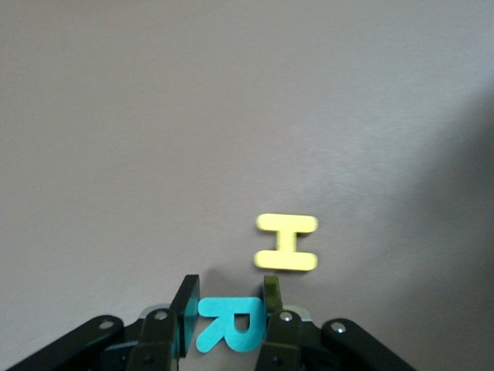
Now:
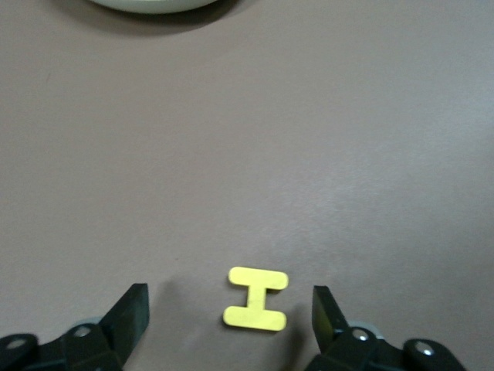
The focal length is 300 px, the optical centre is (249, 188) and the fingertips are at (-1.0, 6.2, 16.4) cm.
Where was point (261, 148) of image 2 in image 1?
[281, 95]
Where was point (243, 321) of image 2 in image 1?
[274, 264]
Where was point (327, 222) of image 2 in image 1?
[355, 165]
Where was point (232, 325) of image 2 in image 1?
[264, 268]
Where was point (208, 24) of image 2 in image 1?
out of view
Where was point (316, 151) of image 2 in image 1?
[341, 91]
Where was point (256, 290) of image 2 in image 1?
[286, 234]
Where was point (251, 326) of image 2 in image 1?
[283, 267]
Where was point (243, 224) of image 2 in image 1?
[269, 173]
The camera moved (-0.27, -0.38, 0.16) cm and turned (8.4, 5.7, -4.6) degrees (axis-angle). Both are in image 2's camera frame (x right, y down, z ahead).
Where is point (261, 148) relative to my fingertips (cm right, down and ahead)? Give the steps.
In image 1: (281, 95)
Lens distortion: small
With the camera's turn undone = (281, 95) rotated by (-8.4, -5.7, 4.6) degrees = (256, 143)
Parallax in x = 256 − 261 = -5 px, too small to triangulate
Depth by eye ≈ 20.2 cm
Right of the camera = (x − centre x) × depth / focal length = (261 − 249) × 20.2 / 300 = 0.8 cm
Down from the camera = (y − centre y) × depth / focal length = (148 − 188) × 20.2 / 300 = -2.7 cm
Offset = (right, down, depth) − fingertips = (0.8, -2.7, 20.2) − (-1.0, 6.2, 16.4) = (1.8, -8.9, 3.8) cm
Between the fingers? no
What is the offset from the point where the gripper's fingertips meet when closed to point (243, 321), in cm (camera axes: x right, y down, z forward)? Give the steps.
In image 1: (274, 264)
Lens distortion: small
With the camera's turn undone = (274, 264) rotated by (-8.4, -5.7, 4.6) degrees = (236, 313)
Parallax in y = 313 − 321 = -8 px, too small to triangulate
Depth by eye ≈ 14.9 cm
Right of the camera = (x − centre x) × depth / focal length = (243 − 249) × 14.9 / 300 = -0.3 cm
Down from the camera = (y − centre y) × depth / focal length = (321 − 188) × 14.9 / 300 = 6.6 cm
Offset = (right, down, depth) − fingertips = (-0.3, 6.6, 14.9) − (-1.0, 6.2, 16.4) = (0.7, 0.4, -1.5) cm
Between the fingers? yes
